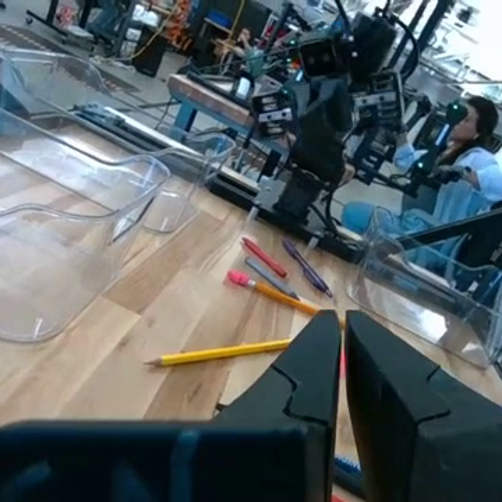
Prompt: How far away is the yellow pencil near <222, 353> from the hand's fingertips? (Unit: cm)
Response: 28.6 cm

